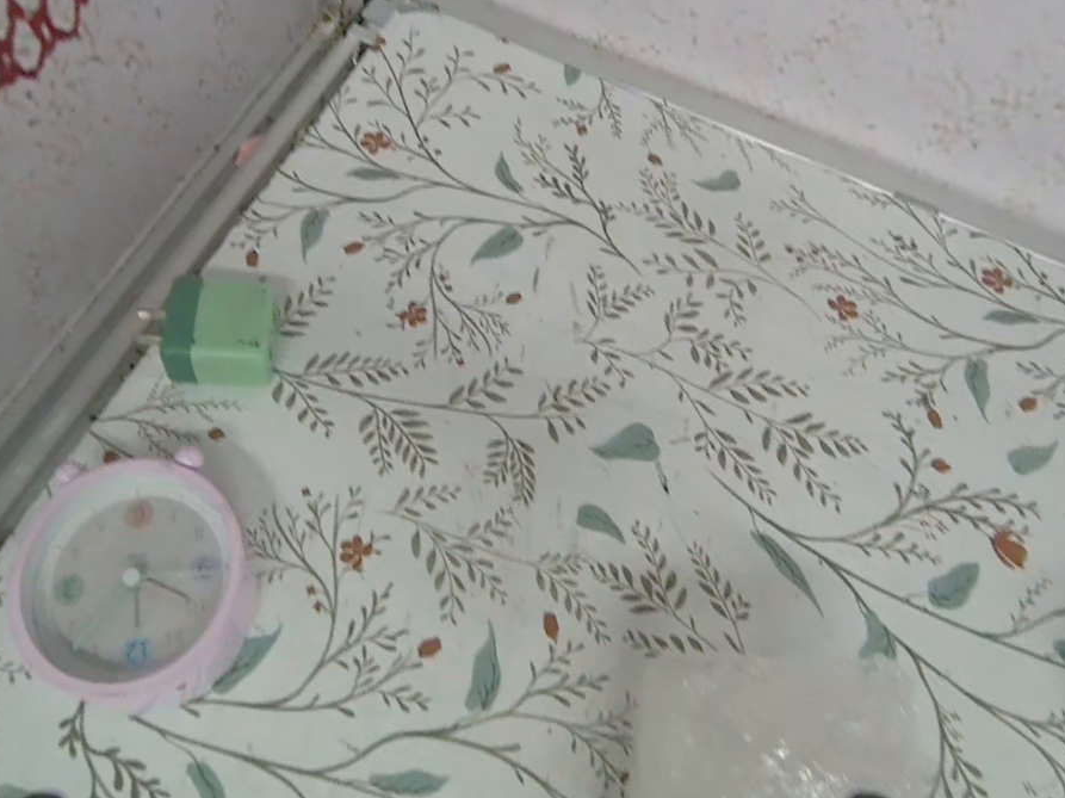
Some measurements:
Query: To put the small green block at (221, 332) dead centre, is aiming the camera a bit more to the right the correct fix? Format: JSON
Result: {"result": "no"}
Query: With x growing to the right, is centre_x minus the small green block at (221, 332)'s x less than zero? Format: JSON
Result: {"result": "no"}
